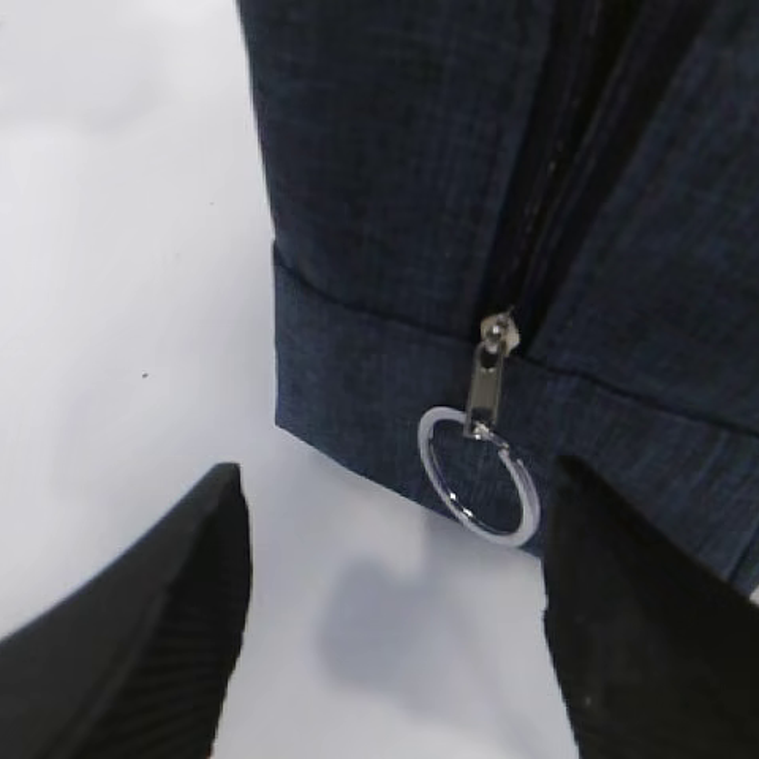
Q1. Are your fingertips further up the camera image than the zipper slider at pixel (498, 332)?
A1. No.

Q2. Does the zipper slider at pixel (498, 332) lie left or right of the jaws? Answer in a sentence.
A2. In the photo, the zipper slider at pixel (498, 332) is found to the right of the gripper.

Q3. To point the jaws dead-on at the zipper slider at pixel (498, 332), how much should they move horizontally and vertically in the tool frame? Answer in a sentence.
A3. In the gripper's frame, pointing the fingers straight at the zipper slider at pixel (498, 332) calls for a shift of 0.7 inches right and 1.0 inches up.

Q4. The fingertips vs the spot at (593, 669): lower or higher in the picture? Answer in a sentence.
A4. In the picture, the fingertips appear higher than the spot at (593, 669).

